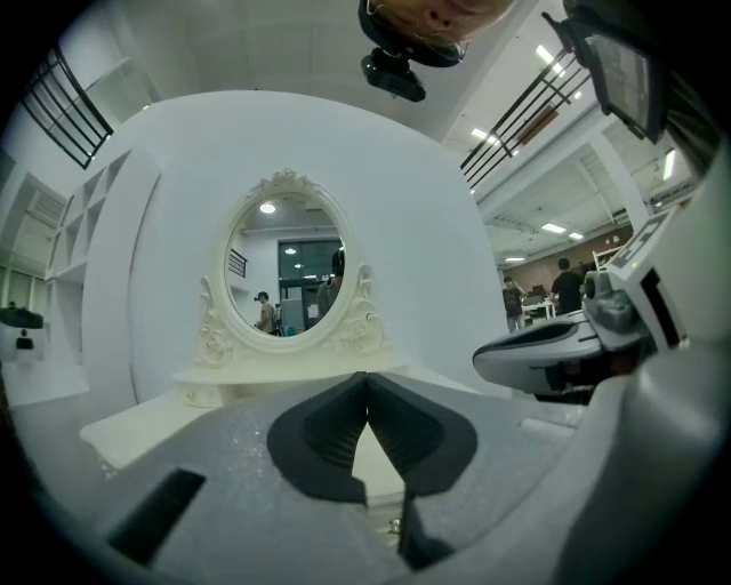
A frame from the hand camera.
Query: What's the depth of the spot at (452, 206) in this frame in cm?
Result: 83.2 centimeters
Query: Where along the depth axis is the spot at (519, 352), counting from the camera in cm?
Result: 9.6 centimeters
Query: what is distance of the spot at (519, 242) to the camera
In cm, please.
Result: 419.5 centimeters
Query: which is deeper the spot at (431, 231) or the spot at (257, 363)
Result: the spot at (431, 231)
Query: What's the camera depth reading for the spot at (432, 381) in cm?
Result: 53.9 centimeters
